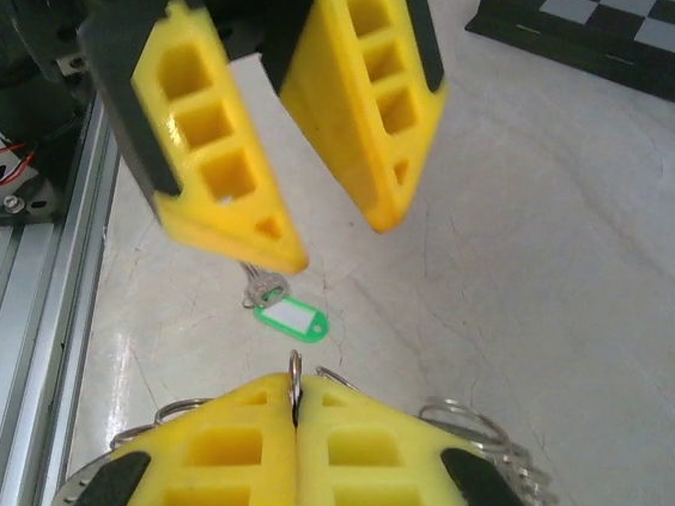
What is the real-world size of the bright green tag at its longest in metres? Format: JSON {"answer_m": 0.039}
how wide would u say the bright green tag is
Report lengths in metres. Format: JSON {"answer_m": 0.021}
Looking at this photo, what's the depth of the small silver key in metres? Format: JSON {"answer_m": 0.304}
